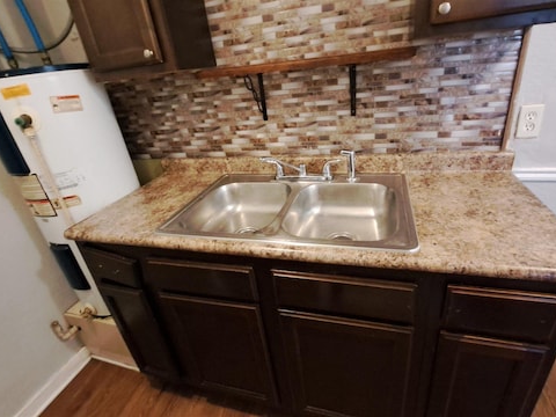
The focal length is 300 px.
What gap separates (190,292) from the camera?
3.54ft

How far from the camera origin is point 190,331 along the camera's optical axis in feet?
3.87

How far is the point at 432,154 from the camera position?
122cm

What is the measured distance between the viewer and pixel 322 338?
976mm

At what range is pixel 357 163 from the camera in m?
1.31

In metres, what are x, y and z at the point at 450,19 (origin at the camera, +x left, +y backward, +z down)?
(-0.45, -0.79, -0.50)

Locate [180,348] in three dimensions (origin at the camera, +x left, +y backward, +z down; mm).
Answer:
(408, -1264, 583)

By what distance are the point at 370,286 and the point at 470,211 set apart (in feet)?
1.42

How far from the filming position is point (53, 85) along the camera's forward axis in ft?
3.68

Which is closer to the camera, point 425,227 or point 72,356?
point 425,227

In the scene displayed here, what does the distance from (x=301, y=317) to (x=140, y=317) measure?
69 centimetres

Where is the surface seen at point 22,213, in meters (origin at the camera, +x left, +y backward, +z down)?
(1.22, -1.45, 0.03)

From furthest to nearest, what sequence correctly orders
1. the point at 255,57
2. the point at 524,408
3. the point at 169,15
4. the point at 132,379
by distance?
the point at 132,379 → the point at 255,57 → the point at 169,15 → the point at 524,408

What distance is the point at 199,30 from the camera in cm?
119

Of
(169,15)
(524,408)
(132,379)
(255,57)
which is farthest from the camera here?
(132,379)

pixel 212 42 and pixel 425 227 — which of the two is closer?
pixel 425 227

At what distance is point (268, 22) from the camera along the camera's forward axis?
121 centimetres

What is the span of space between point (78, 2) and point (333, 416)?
5.79 ft

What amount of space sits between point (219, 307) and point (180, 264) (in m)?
0.20

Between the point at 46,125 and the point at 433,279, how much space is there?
4.61 feet

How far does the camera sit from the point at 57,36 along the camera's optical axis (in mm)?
1478

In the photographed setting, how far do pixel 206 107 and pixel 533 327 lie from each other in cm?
143

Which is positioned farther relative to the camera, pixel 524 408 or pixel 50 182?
pixel 50 182
